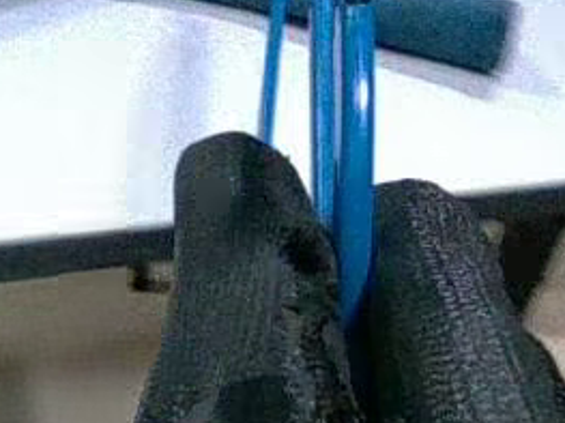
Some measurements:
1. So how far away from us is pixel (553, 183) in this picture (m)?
Approximately 0.330 meters.
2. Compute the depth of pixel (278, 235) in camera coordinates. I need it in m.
0.074 meters from the camera.
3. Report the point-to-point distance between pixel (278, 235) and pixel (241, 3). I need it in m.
It comes to 0.316 meters.
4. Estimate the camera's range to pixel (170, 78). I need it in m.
The camera is 0.326 meters from pixel (170, 78).
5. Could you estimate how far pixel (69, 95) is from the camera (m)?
Looks like 0.305 meters.
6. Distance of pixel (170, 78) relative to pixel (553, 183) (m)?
Around 0.150 meters, point to point.
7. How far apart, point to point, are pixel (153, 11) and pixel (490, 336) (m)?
It comes to 0.316 meters.
